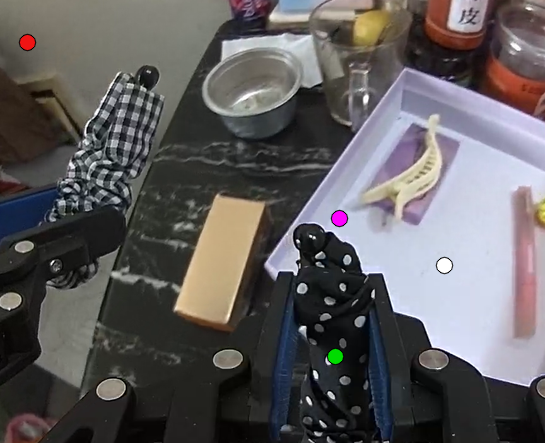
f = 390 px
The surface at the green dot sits 4.2 inches from the camera.
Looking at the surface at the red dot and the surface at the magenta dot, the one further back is the surface at the red dot.
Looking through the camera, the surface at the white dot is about 11.2 inches away.
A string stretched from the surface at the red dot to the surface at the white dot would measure 33.6 inches.
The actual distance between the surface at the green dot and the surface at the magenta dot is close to 8.8 inches.
